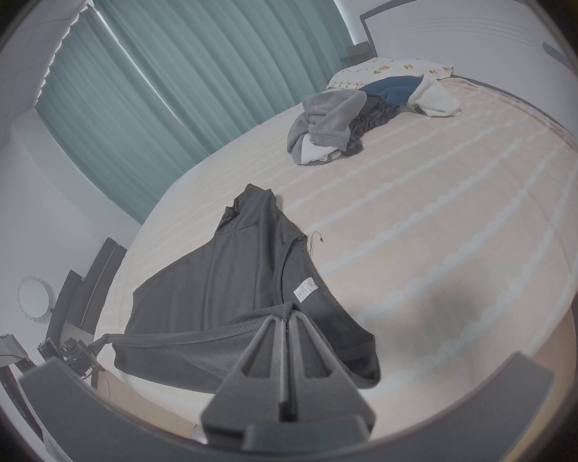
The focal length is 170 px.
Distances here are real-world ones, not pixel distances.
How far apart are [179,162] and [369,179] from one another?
1.901m

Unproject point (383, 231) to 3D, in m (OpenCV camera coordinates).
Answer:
(0.132, 0.000, 0.216)

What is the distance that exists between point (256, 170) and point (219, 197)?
0.512ft

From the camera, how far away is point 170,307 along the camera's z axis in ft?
0.985

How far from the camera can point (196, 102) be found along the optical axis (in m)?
1.106

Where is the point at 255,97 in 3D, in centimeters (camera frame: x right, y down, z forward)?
(-27.9, -114.2, 116.5)

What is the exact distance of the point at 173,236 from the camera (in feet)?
1.733

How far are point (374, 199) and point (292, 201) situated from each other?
160mm

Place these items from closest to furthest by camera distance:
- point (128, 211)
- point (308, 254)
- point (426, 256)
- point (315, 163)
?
point (426, 256)
point (308, 254)
point (315, 163)
point (128, 211)

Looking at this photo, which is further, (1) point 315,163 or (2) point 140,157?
(2) point 140,157

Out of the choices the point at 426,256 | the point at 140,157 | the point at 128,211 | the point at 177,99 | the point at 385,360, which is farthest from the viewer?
the point at 128,211

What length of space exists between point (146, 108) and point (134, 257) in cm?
147.4

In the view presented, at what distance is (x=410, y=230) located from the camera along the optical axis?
196mm

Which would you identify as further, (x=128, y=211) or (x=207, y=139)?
(x=128, y=211)

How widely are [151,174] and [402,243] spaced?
2315 millimetres

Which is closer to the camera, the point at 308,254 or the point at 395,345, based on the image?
the point at 395,345

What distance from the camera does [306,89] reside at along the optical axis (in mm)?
1164

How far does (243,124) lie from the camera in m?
1.320

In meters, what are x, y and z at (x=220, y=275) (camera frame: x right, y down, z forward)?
(-0.130, 0.085, 0.296)

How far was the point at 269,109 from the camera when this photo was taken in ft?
4.098

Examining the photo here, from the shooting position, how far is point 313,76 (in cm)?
110.3

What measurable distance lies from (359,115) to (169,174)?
1.994 m

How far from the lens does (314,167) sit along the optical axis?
383 mm
